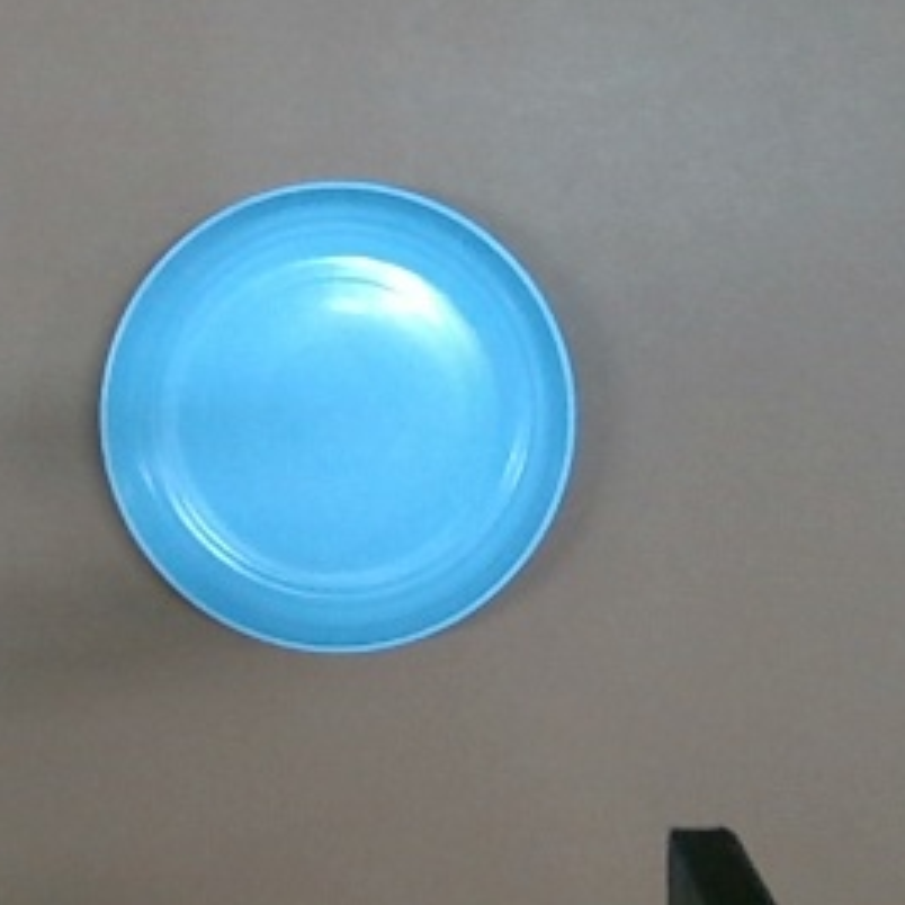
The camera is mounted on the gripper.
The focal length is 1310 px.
The distance between the lens and the blue plate seen at (342, 400) is 560 mm.
In reality, the blue plate seen at (342, 400) is 198 mm wide.
